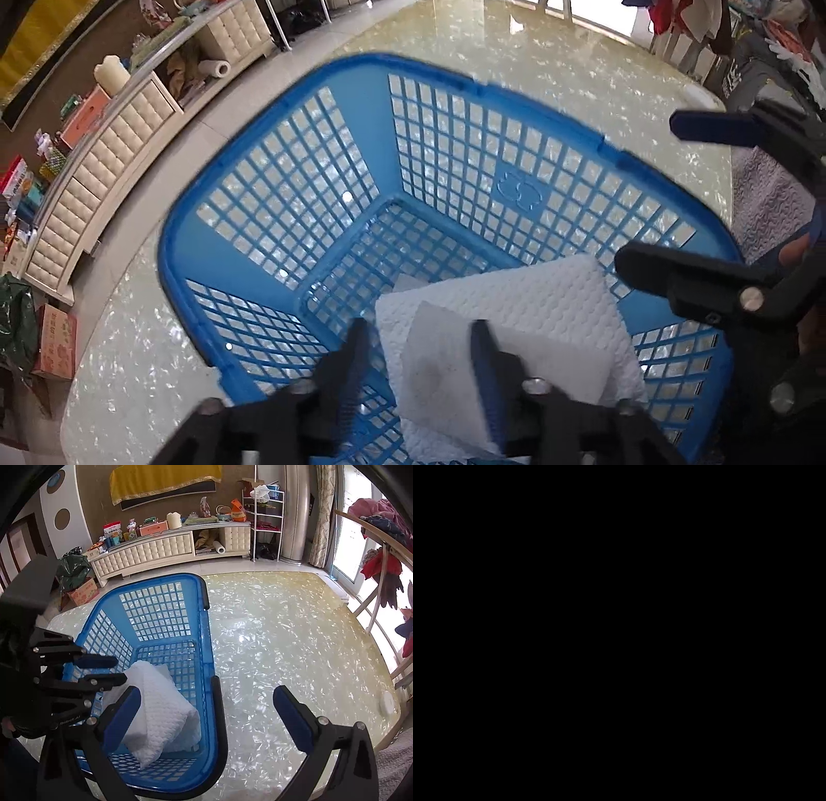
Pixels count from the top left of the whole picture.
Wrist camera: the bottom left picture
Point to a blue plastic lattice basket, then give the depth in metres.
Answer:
(207, 646), 0.135 metres

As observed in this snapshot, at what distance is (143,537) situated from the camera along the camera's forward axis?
1.154m

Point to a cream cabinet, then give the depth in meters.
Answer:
(168, 547), 1.309 meters

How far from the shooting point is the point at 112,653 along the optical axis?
0.745 ft

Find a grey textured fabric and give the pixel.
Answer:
[397,762]

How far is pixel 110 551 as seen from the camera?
1167 mm

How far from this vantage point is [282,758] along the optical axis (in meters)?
0.160

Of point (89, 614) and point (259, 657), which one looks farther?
point (89, 614)

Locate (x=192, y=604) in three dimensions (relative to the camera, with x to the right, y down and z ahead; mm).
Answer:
(-25, -57, 248)

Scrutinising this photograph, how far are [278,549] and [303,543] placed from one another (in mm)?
328

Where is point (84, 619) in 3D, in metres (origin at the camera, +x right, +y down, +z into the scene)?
(-0.415, -0.074, 0.409)

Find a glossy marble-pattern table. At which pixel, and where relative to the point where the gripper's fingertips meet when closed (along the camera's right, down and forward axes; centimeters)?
[284,646], offset (14.6, -2.6, 15.1)

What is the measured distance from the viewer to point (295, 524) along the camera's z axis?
1109mm

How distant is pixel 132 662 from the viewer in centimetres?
27.4

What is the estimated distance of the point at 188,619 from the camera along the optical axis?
0.901 feet

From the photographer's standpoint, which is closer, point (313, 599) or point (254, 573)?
point (313, 599)

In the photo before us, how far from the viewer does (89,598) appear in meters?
1.306

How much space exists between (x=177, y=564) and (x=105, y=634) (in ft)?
5.002

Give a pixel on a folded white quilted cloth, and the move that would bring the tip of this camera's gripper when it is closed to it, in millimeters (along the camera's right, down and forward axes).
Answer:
(160, 711), offset (-49, 35, 16)

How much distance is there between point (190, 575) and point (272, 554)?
1636 millimetres

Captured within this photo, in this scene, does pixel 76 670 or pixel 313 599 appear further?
pixel 313 599

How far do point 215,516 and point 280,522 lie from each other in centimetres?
66.4
